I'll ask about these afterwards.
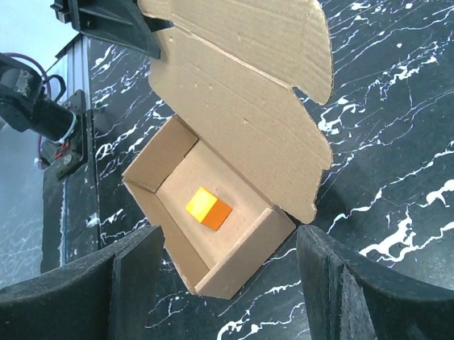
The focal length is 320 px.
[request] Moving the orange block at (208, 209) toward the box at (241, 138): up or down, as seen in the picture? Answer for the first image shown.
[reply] up
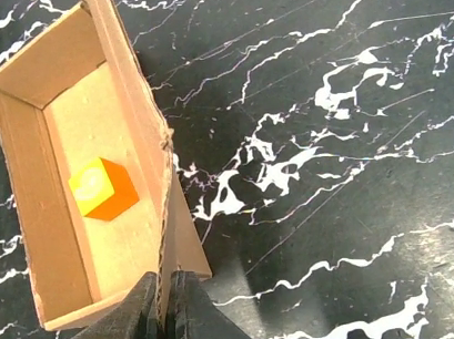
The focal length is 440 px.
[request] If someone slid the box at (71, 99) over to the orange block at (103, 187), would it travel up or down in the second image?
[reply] down
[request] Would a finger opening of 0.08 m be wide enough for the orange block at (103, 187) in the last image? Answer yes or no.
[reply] yes
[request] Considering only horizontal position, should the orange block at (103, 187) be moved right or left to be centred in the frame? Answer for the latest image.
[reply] right
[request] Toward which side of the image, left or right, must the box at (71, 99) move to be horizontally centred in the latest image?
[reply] right
